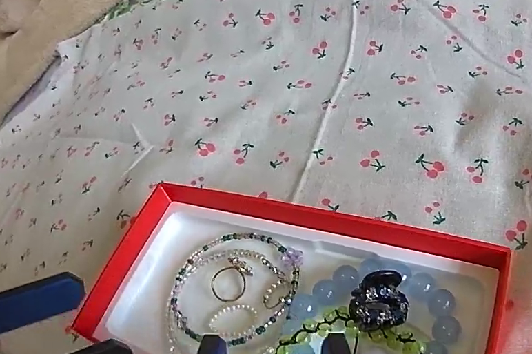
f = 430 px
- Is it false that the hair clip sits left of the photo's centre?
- Yes.
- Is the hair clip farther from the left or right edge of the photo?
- Left.
